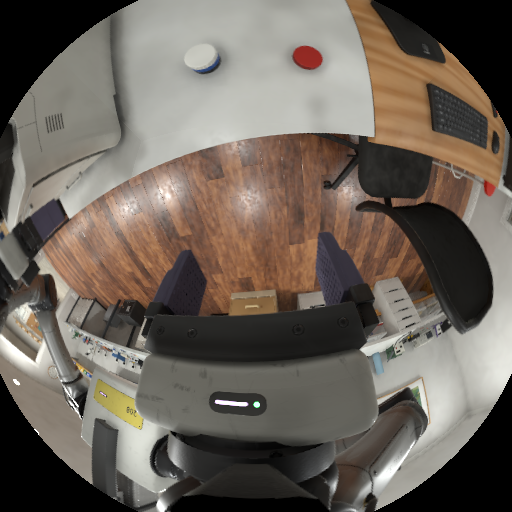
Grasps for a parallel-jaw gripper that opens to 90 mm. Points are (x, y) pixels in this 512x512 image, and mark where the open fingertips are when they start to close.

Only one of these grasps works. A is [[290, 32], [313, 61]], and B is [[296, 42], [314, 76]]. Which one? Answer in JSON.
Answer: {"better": "B", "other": "finger_hits_object"}

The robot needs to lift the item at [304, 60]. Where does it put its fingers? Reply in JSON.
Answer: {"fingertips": [[288, 49], [324, 69]]}

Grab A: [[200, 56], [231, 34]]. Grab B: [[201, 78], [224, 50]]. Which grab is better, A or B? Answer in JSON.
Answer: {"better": "B", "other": "finger_hits_object"}

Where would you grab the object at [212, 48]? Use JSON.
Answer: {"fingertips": [[187, 72], [223, 50]]}

